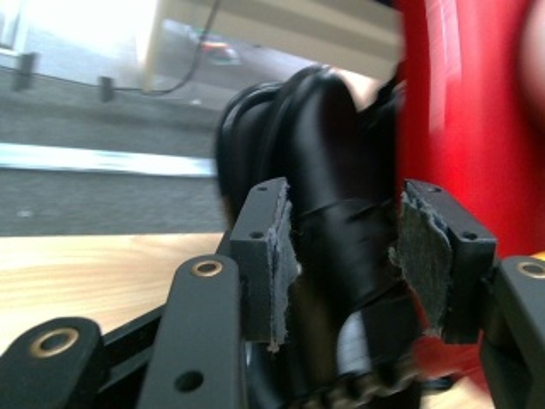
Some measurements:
Q: distance between the surface at (258, 57) and the surface at (126, 31)?
1: 0.68 m 2: 2.88 m 3: 1.78 m 4: 1.10 m
Answer:
1
1 m — is the surface at (258, 57) closer than that to the camera?
1: No 2: Yes
Answer:
1
How much distance separates the camera from the surface at (406, 17)?
1: 0.14 m 2: 0.08 m
Answer:
1
How much distance lies between the surface at (450, 253) and the surface at (171, 232), point to point?
1: 2.04 m 2: 0.68 m 3: 1.18 m
Answer:
3
Assess if the surface at (126, 31) is at a larger distance from the camera than the surface at (48, 391).
1: Yes 2: No
Answer:
1
Is the surface at (450, 253) in front of the surface at (171, 232), as seen from the camera?
1: No 2: Yes
Answer:
2
